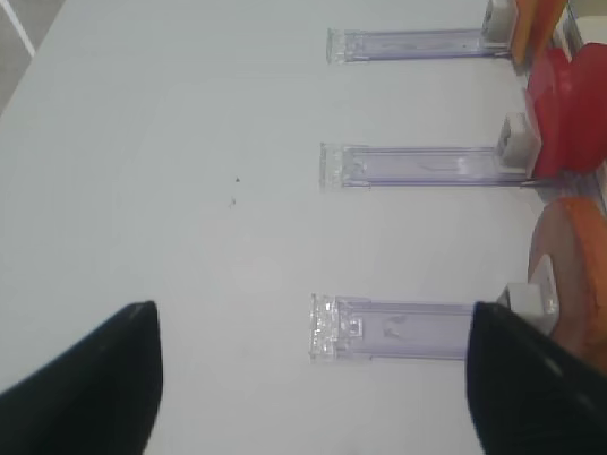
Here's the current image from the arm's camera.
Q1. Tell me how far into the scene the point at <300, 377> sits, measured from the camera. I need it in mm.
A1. 327

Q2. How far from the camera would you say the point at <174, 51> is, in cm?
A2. 50.9

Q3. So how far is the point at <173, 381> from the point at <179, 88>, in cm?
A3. 25.8

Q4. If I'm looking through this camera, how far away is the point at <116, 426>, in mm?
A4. 98

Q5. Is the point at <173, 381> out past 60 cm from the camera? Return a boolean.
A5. false

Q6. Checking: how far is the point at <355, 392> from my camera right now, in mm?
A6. 319

